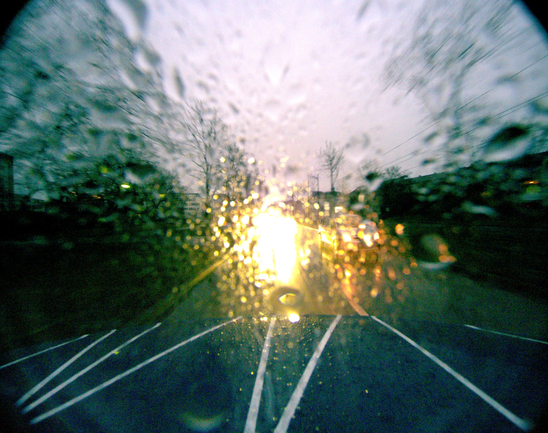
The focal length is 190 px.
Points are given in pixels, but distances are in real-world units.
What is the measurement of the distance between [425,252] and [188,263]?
28.3 ft

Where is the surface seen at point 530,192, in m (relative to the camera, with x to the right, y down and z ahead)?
(24.84, -2.53, 18.70)

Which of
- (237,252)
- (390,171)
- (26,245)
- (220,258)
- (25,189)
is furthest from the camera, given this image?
(390,171)

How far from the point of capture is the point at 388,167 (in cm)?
4608

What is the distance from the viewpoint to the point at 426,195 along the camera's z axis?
39.0 metres

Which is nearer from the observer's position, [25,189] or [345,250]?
[345,250]

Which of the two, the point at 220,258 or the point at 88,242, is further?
the point at 88,242

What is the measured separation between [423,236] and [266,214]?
38.7 ft

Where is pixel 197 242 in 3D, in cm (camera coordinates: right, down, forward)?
(-523, 160, 1291)

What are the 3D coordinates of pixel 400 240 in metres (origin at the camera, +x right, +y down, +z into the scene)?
(7.00, 1.23, 10.75)

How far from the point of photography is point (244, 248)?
36.4ft

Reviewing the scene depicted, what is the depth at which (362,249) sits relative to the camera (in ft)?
25.9

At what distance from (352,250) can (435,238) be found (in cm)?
720

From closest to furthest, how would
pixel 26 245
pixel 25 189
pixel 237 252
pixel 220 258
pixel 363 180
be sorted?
pixel 220 258 < pixel 237 252 < pixel 26 245 < pixel 25 189 < pixel 363 180

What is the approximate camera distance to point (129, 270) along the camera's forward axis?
5.55 meters

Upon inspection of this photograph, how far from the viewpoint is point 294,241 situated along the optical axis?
1284cm

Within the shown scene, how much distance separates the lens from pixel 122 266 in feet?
19.7

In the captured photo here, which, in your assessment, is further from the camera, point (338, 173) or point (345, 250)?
point (338, 173)

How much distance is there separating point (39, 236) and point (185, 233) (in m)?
11.0

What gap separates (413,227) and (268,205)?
52.7 ft

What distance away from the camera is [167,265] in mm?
6118

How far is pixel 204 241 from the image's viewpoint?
43.2 ft

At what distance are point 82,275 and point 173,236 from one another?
34.4 ft
